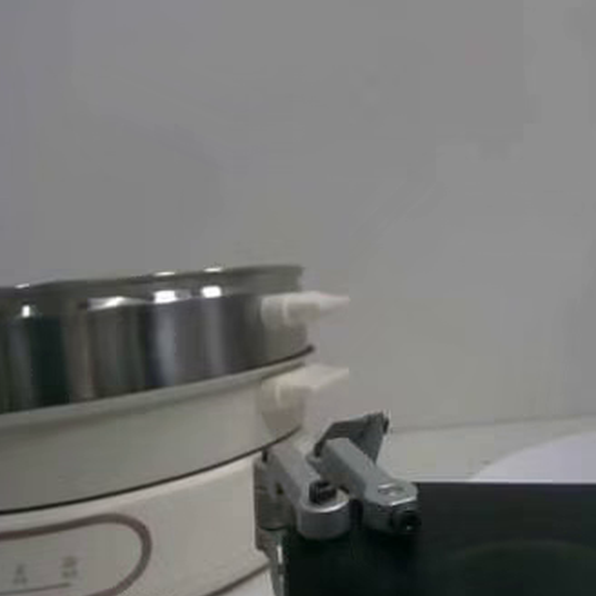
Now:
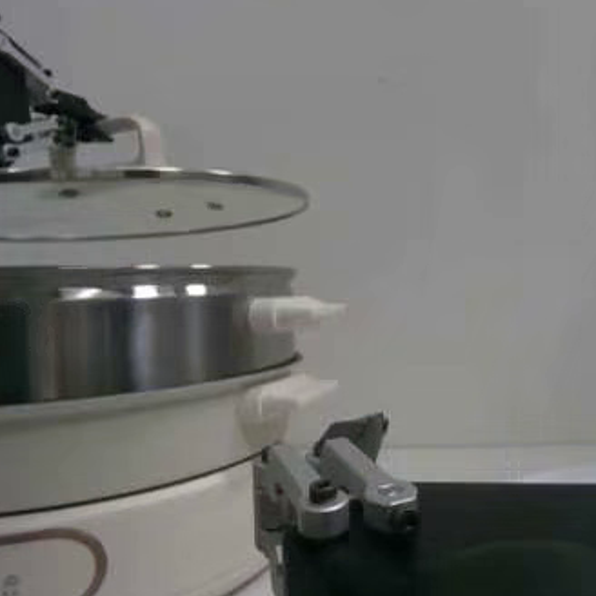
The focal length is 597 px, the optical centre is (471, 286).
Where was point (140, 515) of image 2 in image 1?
[177, 499]
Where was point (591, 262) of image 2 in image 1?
[588, 238]
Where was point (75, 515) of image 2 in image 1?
[118, 502]
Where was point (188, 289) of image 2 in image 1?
[204, 292]
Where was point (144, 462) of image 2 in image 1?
[177, 451]
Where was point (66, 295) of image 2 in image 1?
[95, 304]
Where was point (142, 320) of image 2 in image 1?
[165, 323]
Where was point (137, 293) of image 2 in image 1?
[158, 298]
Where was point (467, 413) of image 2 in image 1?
[479, 392]
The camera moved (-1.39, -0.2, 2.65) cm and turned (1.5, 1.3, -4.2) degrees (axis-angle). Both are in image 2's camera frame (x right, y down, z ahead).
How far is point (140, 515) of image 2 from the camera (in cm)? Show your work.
Same point in image 1: (177, 499)
Lens distortion: small
Corrected for the turn = (177, 499) rotated by (-1.5, -1.3, 4.2) degrees = (141, 496)
Parallax in y = 496 - 515 = -19 px
Pixels from centre = 496 - 286 = 210 px
Depth = (focal length * move down - pixels from centre * move ahead) / parallax = (597 * (-0.2) - 210 * 2.65) / (-19) = (-119.4 - 556.5) / (-19) = -675.9 / (-19) = 35.6 cm
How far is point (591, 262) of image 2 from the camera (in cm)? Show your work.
Same point in image 1: (588, 238)
Lens distortion: small
Corrected for the turn = (588, 238) rotated by (-1.5, -1.3, 4.2) degrees = (576, 262)
Parallax in x = 576 - 591 = -15 px
Pixels from centre = 576 - 471 = 105 px
Depth = (focal length * move right - pixels from centre * move ahead) / parallax = (597 * (-1.39) - 105 * 2.65) / (-15) = (-829.83 - 278.25) / (-15) = -1108.08 / (-15) = 73.9 cm
